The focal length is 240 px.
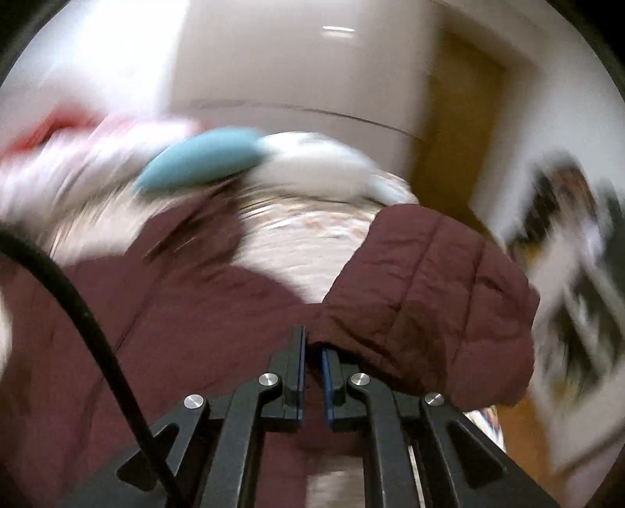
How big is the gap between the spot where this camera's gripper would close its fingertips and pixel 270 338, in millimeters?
163

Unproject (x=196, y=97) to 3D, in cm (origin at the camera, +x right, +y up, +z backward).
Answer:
(-95.1, 146.1, -147.6)

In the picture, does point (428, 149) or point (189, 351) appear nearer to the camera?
point (189, 351)

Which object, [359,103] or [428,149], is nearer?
[359,103]

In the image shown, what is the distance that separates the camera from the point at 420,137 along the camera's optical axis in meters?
1.978

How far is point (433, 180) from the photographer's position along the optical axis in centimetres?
222.7

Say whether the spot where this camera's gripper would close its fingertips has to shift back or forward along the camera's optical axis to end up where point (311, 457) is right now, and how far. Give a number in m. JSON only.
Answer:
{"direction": "forward", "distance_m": 0.045}

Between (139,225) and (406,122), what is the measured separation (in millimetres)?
1838

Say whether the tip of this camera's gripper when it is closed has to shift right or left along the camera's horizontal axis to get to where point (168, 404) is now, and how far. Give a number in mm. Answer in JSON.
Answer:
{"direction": "left", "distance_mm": 144}

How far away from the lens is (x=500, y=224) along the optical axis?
191.0 centimetres

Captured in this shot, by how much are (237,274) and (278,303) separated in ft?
0.254

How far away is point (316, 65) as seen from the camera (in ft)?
4.198

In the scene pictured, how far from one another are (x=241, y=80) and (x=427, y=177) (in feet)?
6.688

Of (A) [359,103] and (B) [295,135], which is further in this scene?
(A) [359,103]

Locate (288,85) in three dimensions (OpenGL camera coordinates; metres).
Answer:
(-0.151, 1.378, -1.403)

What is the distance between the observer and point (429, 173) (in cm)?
219.1

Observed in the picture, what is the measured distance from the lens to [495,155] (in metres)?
1.878

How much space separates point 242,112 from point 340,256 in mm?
1747

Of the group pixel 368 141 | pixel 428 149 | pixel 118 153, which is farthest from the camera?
pixel 428 149

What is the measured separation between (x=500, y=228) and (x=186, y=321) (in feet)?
9.118

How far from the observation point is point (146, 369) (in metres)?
0.211

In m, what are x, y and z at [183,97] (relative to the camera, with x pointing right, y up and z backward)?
(-1.088, 1.492, -1.472)

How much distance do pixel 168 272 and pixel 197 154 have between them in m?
0.414

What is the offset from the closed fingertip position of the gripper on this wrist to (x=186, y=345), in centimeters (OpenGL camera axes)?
(-14.6, -5.3, -11.9)

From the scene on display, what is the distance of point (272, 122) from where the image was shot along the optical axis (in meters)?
1.608

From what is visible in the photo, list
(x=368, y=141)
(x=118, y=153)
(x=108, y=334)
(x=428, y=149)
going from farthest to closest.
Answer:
(x=428, y=149)
(x=368, y=141)
(x=118, y=153)
(x=108, y=334)

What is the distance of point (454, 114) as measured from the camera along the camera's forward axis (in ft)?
5.682
